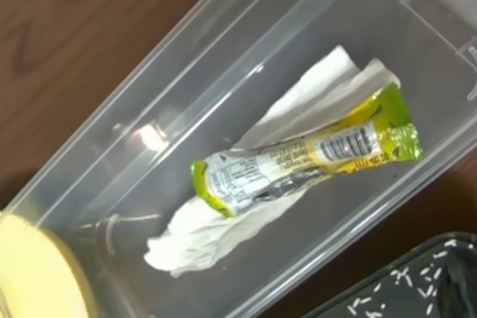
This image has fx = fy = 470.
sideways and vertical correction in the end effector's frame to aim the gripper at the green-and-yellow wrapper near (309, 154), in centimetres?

right 5.5 cm; down 5.0 cm

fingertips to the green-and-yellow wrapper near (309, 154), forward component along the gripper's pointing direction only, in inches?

5.8 in

